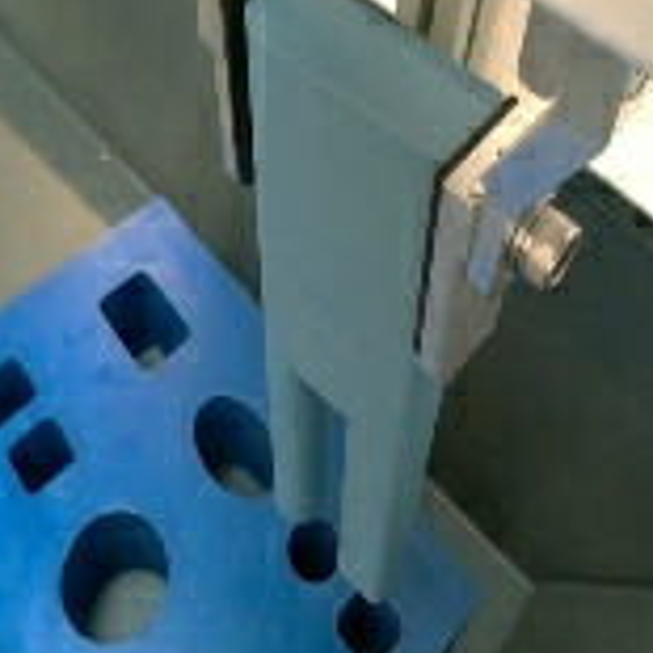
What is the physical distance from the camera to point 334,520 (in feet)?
0.93

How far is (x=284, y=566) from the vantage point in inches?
10.75

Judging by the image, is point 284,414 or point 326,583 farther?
point 326,583

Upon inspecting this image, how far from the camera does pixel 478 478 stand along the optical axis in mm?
336

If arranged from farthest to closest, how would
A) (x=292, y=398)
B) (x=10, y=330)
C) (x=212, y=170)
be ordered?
(x=212, y=170) > (x=10, y=330) > (x=292, y=398)

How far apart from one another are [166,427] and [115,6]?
20.6 cm

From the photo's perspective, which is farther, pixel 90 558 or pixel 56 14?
pixel 56 14

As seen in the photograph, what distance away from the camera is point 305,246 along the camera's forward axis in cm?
14.7

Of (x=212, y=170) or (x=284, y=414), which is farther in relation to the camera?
(x=212, y=170)

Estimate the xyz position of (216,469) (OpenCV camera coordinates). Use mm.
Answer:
(-57, 56, 342)

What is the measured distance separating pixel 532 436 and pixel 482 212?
0.723 ft

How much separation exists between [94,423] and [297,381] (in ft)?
0.49

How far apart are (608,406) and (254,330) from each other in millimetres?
165

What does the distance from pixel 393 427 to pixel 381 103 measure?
2.53 inches

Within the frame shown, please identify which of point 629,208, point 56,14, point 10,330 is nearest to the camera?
point 629,208

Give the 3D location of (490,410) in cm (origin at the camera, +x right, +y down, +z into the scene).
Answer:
(8.0, 3.1, 31.9)

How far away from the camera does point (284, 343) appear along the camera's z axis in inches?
6.87

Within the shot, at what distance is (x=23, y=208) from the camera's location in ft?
1.38

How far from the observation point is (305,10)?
0.13 m

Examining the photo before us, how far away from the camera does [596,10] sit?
74mm

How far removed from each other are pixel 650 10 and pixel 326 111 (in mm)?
62

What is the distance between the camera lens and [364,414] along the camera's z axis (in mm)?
165

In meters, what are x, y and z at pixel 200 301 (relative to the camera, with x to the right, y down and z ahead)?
(-0.064, -0.009, 0.332)
